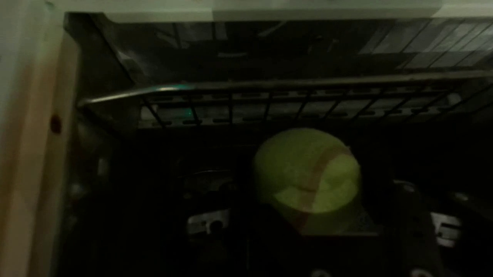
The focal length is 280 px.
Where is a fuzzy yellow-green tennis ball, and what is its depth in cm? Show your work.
Location: (305, 162)
Opposite edges: (255, 181), (359, 181)
Apparent size = 359 − 255 = 104 px
Actual size ≈ 5.3 cm
Distance from the camera = focal length × actual size ÷ apparent size = 280 × 5.3 ÷ 104 = 14.3 cm
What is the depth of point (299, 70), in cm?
20.7
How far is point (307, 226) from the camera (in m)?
0.139
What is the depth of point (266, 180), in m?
0.148
